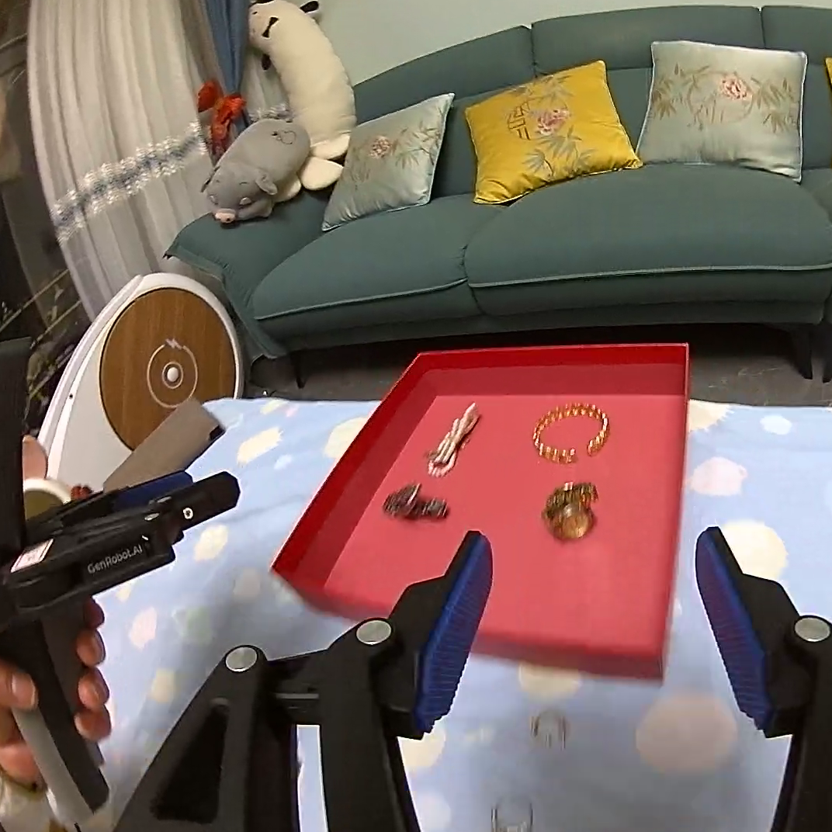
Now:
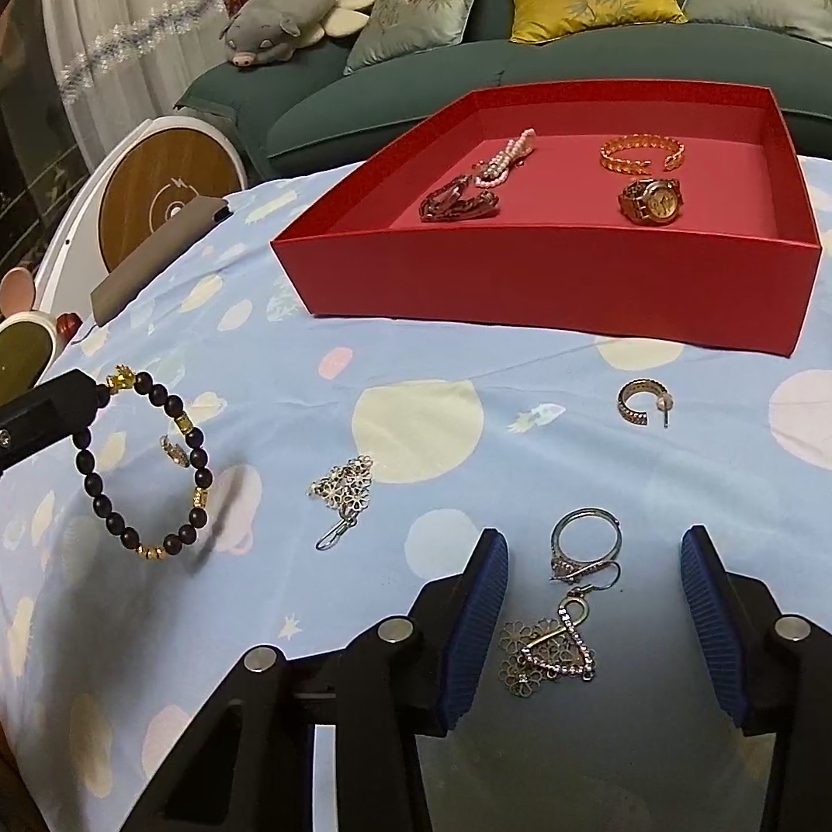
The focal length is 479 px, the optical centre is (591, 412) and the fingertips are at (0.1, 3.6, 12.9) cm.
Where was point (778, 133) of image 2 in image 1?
[685, 404]
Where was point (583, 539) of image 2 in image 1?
[510, 814]
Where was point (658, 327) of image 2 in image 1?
[564, 660]
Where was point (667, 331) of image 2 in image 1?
[570, 664]
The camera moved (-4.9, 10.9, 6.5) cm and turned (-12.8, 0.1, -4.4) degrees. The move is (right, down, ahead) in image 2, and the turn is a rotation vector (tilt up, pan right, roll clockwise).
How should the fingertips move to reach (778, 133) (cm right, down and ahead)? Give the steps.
Match in image 1: (685, 404)
Lens distortion: too large to triangulate
Depth by eye ≈ 22.3 cm
Right of the camera ≈ 10.7 cm
Down from the camera ≈ -15.9 cm
Offset = (right, down, depth) - fingertips = (10.7, -15.9, 22.3) - (0.1, 3.6, 12.9) = (10.6, -19.5, 9.4) cm
Between the fingers? no
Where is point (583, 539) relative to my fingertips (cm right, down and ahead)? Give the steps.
Match in image 1: (510, 814)
Lens distortion: too large to triangulate
Depth by eye ≈ 13.4 cm
Right of the camera = (x - centre x) * depth / focal length = (583 - 591) * 13.4 / 479 = -0.2 cm
Down from the camera = (y - centre y) * depth / focal length = (539 - 412) * 13.4 / 479 = 3.6 cm
Offset = (right, down, depth) - fingertips = (-0.2, 3.6, 13.4) - (0.1, 3.6, 12.9) = (-0.3, 0.0, 0.5) cm
Between the fingers? yes
